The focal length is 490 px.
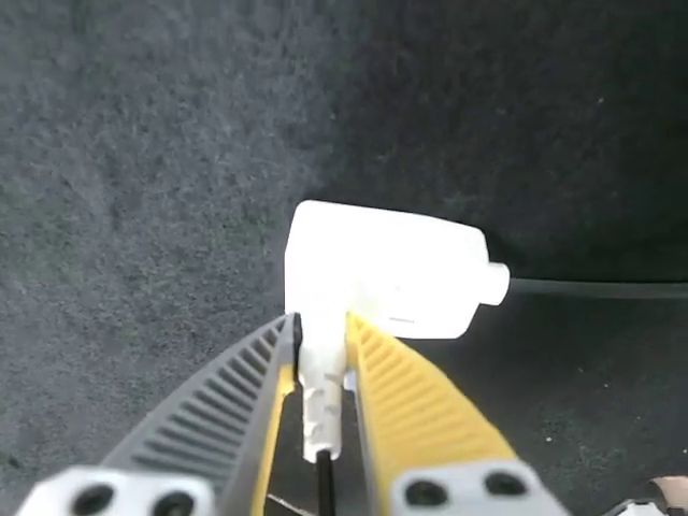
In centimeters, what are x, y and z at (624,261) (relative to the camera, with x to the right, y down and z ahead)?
(9.7, 0.3, 16.3)

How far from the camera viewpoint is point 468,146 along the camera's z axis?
0.470 feet

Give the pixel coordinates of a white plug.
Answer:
(387, 274)

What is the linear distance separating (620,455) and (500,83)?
0.625 ft

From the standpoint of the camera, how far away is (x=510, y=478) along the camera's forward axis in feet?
0.254

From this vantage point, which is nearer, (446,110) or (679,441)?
(446,110)

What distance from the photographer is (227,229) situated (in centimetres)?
16.4

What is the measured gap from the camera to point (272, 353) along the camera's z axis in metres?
0.113

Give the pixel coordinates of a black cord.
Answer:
[591, 286]

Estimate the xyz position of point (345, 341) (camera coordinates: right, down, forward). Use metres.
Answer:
(0.003, 0.023, 0.127)

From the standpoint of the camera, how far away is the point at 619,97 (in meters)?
0.132

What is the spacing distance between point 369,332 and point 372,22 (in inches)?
3.10

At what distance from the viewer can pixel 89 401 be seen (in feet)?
0.746

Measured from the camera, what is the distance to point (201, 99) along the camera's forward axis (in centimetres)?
13.8

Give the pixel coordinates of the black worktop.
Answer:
(130, 141)

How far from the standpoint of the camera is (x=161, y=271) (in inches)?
6.99

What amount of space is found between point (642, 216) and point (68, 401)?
245mm

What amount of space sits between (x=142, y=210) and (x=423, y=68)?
0.324 feet

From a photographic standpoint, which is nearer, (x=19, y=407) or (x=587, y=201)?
(x=587, y=201)

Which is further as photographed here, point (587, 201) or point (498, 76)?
point (587, 201)
